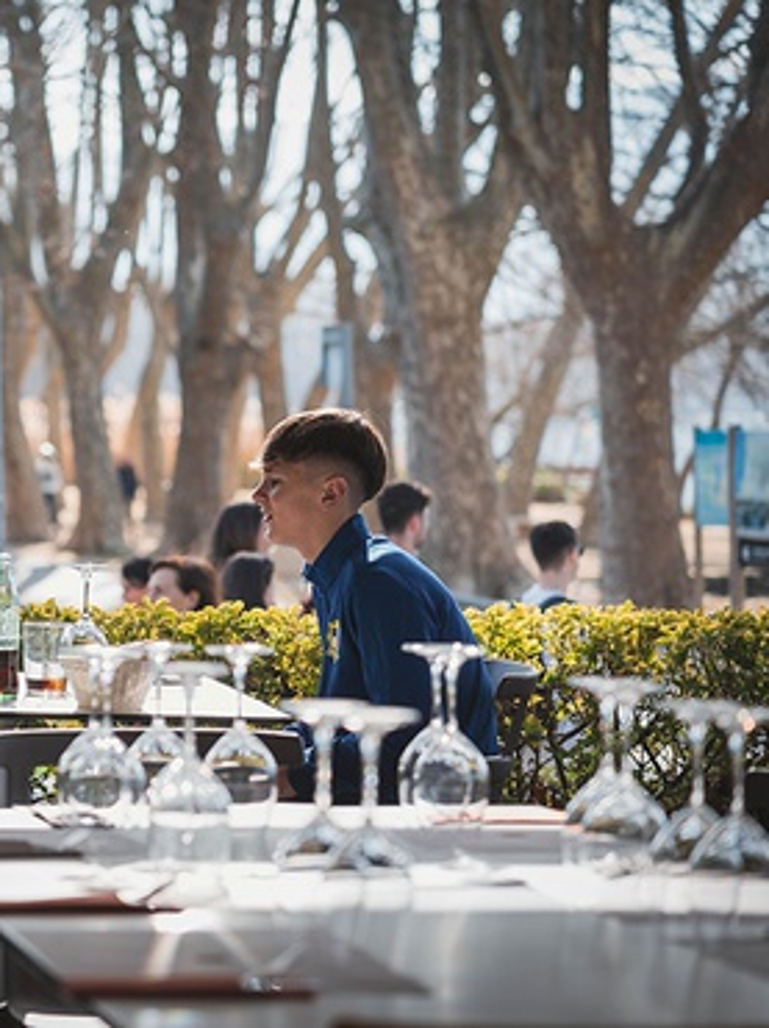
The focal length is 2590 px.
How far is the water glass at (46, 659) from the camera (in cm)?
764.8
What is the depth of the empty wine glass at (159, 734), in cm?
504.7
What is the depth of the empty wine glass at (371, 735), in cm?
468.4
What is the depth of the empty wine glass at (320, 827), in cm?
468.0
